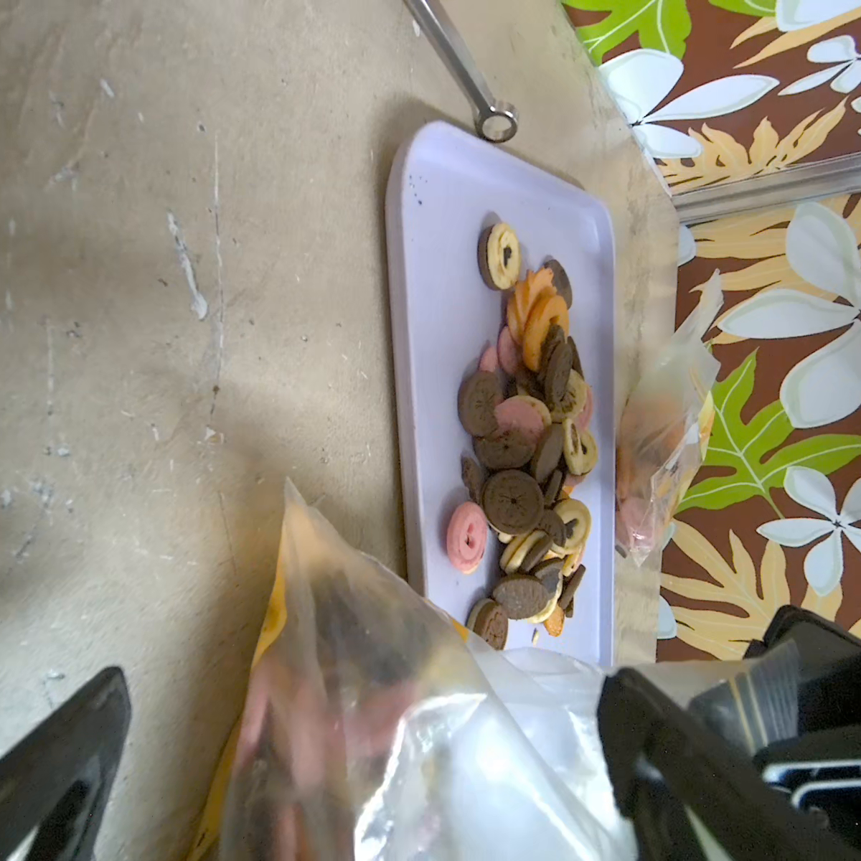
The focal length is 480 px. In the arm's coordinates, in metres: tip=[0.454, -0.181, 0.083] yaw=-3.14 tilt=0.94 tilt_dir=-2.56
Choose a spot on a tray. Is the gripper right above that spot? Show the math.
Tray: at (435, 298)
Going straight down, the gripper lands at: (196, 612)
Gap right in the image ≈ 0.111 m
Gap up in the image ≈ 0.102 m
Image right, in the arm's axes = (cos(yaw), sin(yaw)) = (cos(-3.14), sin(-3.14)) = (-1.000, -0.002)
Image up, in the arm's axes = (-sin(yaw), cos(yaw)) = (0.002, -1.000)
Move = gap right × image right + gap up × image up = 0.111 × (-1.000, -0.002) + 0.102 × (0.002, -1.000) = (-0.111, -0.102) m
Target = tip + move = (0.454, -0.181) + (-0.111, -0.102) = (0.343, -0.283) m
Length of the move = √((-0.111)² + (-0.102)²) = 0.151 m
Lined up (within 0.02 m)? 0.151 ≥ 0.02, so no
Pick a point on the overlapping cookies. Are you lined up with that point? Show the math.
Overlapping cookies: at (511, 496)
Going straight down, the gripper lands at: (196, 612)
Gap right in the image ≈ 0.159 m
Gap up in the image ≈ 0.015 m
Image right, in the arm's axes = (cos(yaw), sin(yaw)) = (cos(-3.14), sin(-3.14)) = (-1.000, -0.002)
Image up, in the arm's axes = (-sin(yaw), cos(yaw)) = (0.002, -1.000)
Move = gap right × image right + gap up × image up = 0.159 × (-1.000, -0.002) + 0.015 × (0.002, -1.000) = (-0.159, -0.015) m
Target = tip + move = (0.454, -0.181) + (-0.159, -0.015) = (0.295, -0.196) m
Length of the move = √((-0.159)² + (-0.015)²) = 0.160 m
Lined up (within 0.02 m)? 0.160 ≥ 0.02, so no
